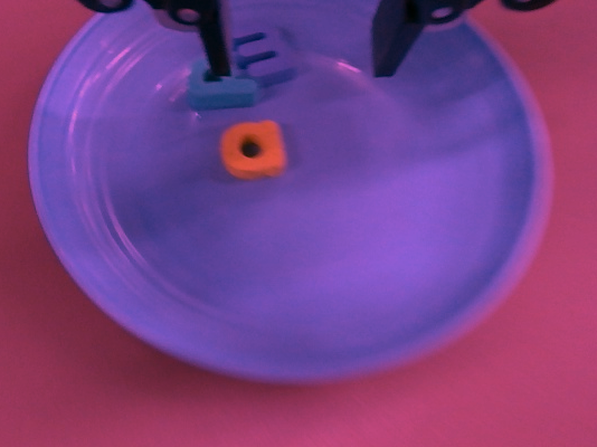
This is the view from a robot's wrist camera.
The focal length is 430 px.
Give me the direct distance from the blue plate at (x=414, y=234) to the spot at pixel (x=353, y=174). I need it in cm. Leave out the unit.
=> 3.4
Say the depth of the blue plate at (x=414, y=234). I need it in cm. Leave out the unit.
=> 17.1
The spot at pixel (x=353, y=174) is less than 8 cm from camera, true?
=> no
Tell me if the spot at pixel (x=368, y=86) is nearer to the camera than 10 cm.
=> no
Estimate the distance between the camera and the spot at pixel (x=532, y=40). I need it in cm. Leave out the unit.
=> 22.7
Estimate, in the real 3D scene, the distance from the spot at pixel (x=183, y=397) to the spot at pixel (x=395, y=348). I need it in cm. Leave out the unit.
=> 7.3
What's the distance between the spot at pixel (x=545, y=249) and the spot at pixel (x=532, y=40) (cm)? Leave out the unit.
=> 11.7
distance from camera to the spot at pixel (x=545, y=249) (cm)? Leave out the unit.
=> 17.9
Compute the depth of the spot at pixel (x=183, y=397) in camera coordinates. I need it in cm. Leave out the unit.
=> 14.6
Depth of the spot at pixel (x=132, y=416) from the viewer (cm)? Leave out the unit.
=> 14.2
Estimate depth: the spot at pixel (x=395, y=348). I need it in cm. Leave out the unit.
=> 14.2
